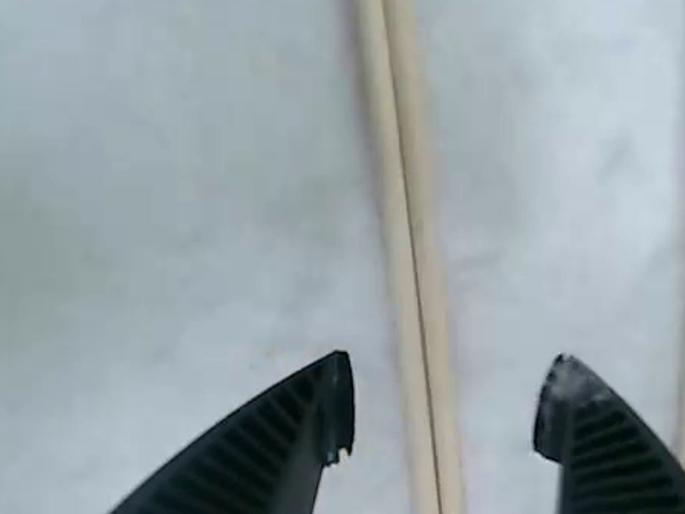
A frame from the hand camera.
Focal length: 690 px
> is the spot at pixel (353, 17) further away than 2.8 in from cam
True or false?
True.
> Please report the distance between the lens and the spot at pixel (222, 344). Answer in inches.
~6.6 in.
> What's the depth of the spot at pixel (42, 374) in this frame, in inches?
~6.5 in.
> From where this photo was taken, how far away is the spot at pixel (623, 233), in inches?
~6.9 in.
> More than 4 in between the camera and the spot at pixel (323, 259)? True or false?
True.
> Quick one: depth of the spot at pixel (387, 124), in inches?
~6.4 in.
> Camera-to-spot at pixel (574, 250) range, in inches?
~6.8 in.
